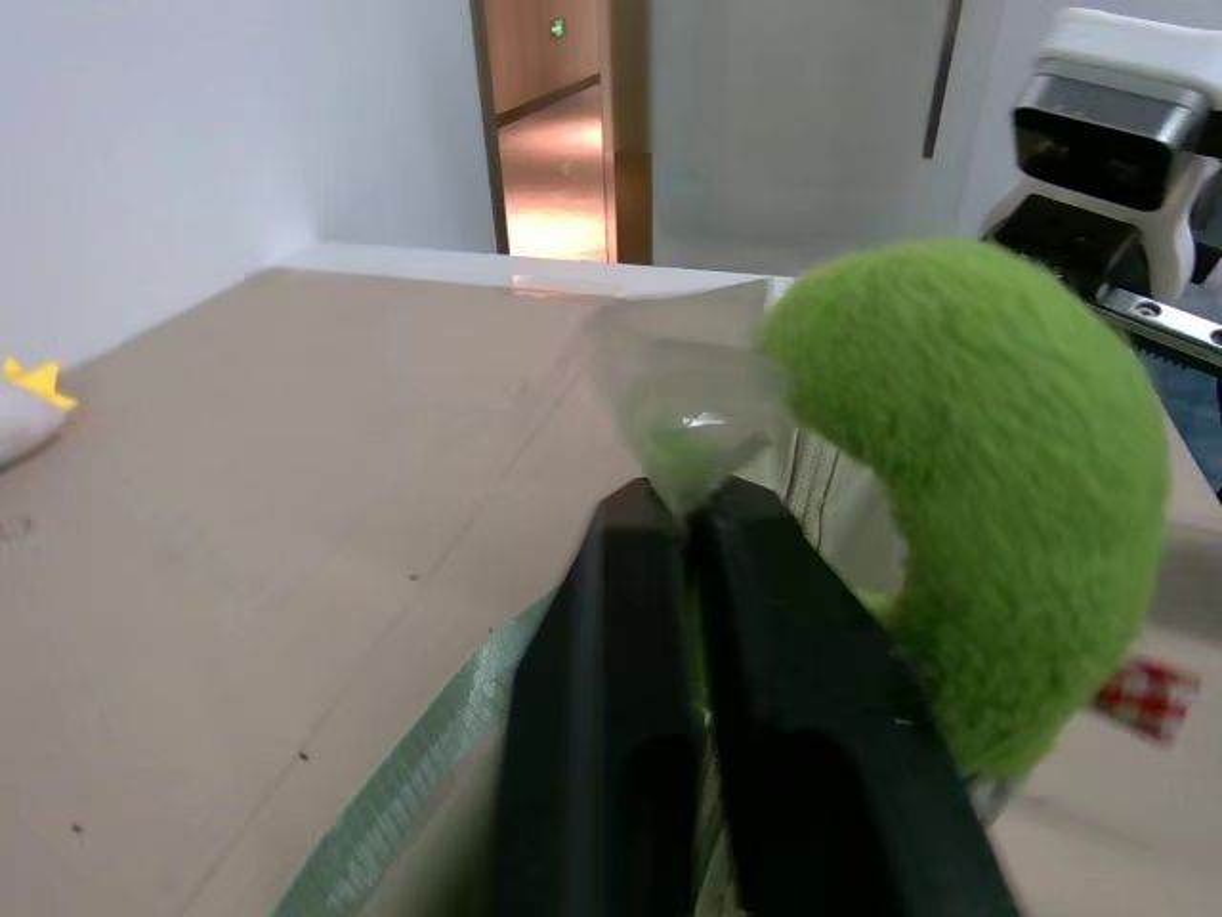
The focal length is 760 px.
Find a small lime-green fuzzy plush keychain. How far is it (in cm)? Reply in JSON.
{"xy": [1003, 415], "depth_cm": 6.7}
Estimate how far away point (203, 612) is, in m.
0.341
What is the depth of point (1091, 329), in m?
0.070
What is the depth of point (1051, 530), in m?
0.066
